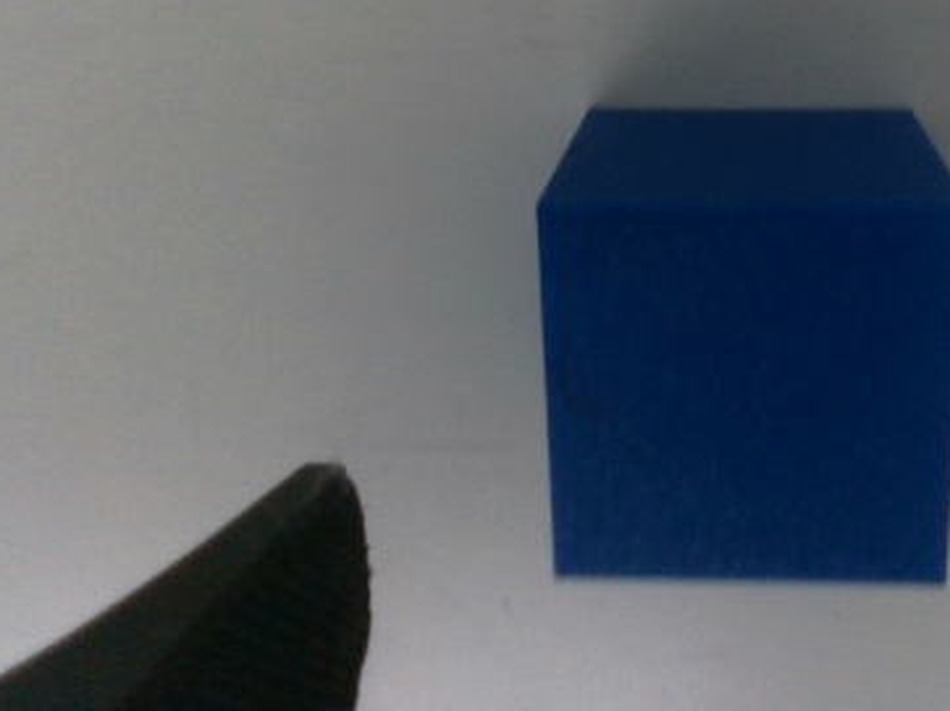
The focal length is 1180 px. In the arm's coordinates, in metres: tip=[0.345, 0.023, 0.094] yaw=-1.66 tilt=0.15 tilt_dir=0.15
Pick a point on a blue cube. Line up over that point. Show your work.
Blue cube: at (754, 345)
Going straight down, the gripper lands at: (715, 470)
Gap right in the picture ~ 0.005 m
Gap up in the picture ~ 0.016 m
Picture right, in the arm's axes = (cos(yaw), sin(yaw)) = (cos(-1.66), sin(-1.66)) = (-0.089, -0.996)
Picture up, in the arm's axes = (-sin(yaw), cos(yaw)) = (0.996, -0.089)
Move = gap right * picture right + gap up * picture up = 0.005 * (-0.089, -0.996) + 0.016 * (0.996, -0.089) = (0.015, -0.006) m
Goal = tip + move = (0.345, 0.023) + (0.015, -0.006) = (0.360, 0.017) m
Distance to move = sqrt(0.015**2 + (-0.006)**2) = 0.016 m
Lined up before moving (within 0.02 m)? 0.016 < 0.02, so yes
